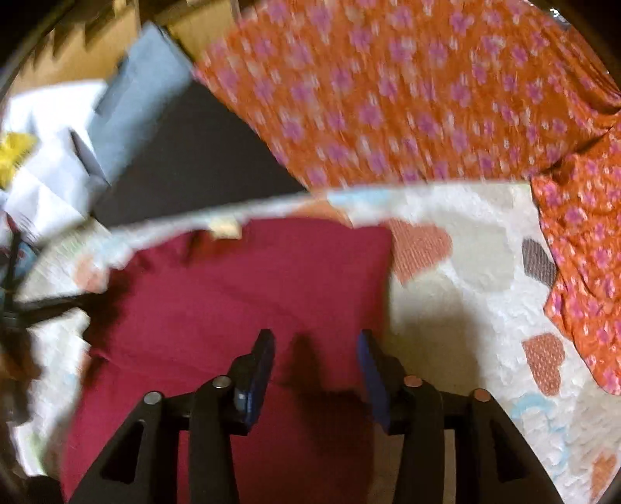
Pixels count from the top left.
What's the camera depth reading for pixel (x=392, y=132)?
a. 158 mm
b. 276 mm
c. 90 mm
b

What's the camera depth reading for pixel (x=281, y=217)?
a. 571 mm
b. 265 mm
b

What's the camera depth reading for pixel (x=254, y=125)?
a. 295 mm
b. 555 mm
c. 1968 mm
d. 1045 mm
a

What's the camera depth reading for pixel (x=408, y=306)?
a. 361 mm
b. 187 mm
b

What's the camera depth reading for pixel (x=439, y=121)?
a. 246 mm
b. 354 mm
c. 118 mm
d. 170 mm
a

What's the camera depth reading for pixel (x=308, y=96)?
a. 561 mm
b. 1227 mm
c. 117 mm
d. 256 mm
d

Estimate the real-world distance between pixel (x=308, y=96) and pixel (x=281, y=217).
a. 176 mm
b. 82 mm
a

